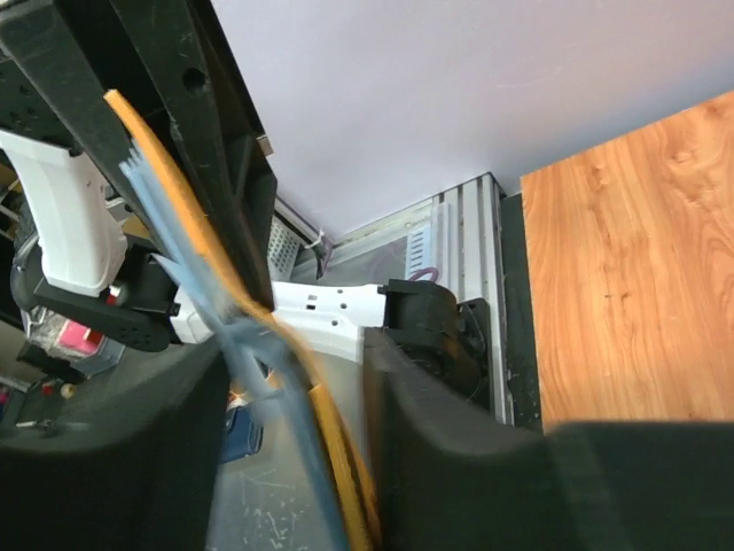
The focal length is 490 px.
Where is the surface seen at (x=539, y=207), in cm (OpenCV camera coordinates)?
(20.6, -8.2, 61.6)

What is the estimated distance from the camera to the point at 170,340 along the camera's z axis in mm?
447

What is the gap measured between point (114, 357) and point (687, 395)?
11.638 ft

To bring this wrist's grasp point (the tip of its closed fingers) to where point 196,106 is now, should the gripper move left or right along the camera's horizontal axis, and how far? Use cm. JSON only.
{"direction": "left", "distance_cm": 3.6}

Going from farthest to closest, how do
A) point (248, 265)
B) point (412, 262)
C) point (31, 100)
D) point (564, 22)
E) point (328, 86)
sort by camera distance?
point (412, 262)
point (328, 86)
point (564, 22)
point (31, 100)
point (248, 265)

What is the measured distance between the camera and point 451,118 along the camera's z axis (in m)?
0.640

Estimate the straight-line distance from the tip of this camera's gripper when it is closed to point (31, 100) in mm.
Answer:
219

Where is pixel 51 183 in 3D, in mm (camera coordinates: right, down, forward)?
(-210, -61, 307)

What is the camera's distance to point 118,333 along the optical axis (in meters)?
0.433

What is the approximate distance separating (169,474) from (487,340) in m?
0.494

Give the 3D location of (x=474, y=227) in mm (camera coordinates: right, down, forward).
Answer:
(139, -63, 667)

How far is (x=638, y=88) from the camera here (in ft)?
1.913

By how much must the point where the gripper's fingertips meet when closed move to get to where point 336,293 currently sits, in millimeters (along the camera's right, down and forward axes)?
(-9, -2, 313)

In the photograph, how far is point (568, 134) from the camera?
639mm

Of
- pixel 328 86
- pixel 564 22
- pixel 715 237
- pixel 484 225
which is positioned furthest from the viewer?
pixel 484 225

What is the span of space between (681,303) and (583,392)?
4.46 inches

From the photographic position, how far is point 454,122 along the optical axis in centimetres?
64.4

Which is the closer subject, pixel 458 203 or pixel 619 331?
pixel 619 331

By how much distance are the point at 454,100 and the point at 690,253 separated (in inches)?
12.04

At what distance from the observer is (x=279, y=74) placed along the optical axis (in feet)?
1.994

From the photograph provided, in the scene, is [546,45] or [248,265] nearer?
[248,265]

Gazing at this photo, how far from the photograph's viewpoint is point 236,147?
0.634 ft

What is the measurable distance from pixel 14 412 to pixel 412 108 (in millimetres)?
4465

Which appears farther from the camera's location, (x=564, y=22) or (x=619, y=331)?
(x=564, y=22)

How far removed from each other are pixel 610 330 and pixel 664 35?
0.314 metres

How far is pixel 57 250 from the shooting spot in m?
0.362

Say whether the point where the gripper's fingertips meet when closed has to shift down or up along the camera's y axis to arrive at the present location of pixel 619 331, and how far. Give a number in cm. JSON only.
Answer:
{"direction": "down", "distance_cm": 3.2}
